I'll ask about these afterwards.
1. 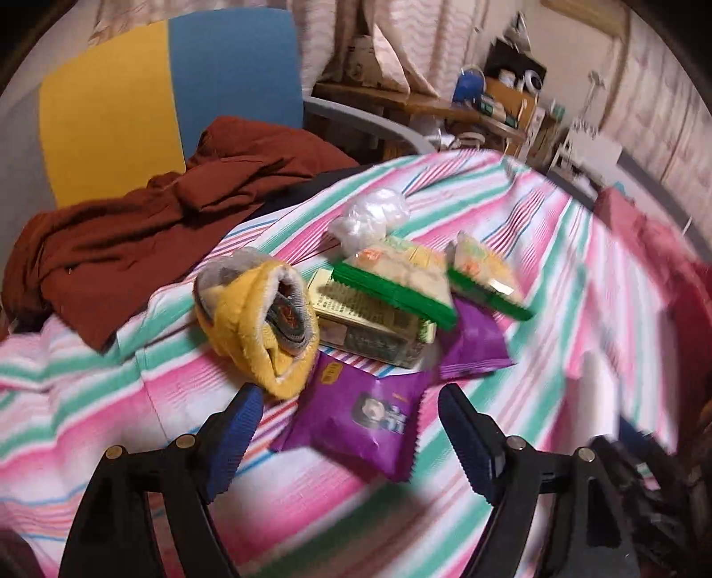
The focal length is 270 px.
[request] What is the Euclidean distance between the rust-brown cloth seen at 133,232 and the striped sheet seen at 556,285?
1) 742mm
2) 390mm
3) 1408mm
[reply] 2
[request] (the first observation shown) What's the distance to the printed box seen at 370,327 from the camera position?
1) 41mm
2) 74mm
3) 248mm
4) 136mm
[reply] 4
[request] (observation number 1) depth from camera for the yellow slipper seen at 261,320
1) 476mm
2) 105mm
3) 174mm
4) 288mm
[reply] 2
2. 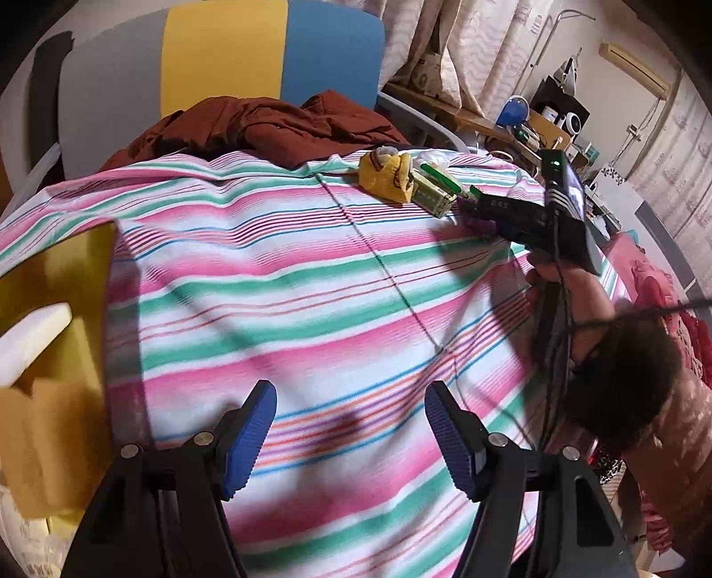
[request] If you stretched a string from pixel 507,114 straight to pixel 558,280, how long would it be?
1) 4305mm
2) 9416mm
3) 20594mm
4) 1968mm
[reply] 4
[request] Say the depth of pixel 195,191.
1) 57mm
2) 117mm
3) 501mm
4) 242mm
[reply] 4
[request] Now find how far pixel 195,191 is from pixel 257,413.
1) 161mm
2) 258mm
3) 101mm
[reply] 2
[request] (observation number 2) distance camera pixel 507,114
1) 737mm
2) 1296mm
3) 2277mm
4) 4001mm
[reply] 2
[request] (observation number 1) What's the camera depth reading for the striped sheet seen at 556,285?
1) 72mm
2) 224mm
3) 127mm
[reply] 2
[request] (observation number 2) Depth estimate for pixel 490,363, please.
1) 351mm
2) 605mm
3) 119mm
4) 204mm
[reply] 4
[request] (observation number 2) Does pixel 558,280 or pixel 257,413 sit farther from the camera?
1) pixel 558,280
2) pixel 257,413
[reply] 1
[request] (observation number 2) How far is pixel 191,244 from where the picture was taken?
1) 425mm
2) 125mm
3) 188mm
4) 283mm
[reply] 3
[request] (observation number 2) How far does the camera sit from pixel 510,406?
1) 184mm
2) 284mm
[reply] 1
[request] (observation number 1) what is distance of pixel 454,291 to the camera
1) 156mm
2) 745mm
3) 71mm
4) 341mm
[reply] 1
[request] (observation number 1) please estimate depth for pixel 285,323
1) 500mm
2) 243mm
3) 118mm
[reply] 3
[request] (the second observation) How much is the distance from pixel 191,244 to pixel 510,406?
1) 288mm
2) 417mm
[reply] 1
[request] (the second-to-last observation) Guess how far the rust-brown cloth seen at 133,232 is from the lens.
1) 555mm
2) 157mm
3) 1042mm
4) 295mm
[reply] 2
